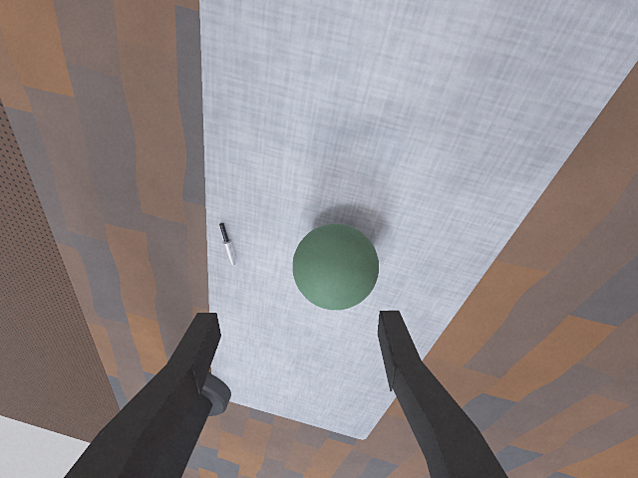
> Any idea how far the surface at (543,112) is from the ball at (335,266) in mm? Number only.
144
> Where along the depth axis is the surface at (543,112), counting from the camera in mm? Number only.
179
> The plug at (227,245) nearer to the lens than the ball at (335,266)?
No
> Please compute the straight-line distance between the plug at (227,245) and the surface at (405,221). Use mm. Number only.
145
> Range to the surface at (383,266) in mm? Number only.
265
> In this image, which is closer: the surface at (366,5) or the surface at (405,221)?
surface at (366,5)
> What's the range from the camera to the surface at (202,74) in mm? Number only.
202
